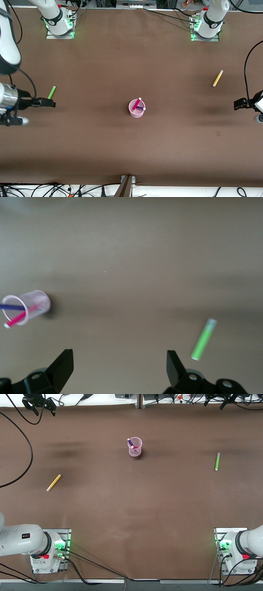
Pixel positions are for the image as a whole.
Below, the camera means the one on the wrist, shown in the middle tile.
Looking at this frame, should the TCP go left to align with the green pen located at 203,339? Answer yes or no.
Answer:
no
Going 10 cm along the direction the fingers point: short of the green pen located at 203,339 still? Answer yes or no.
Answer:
yes
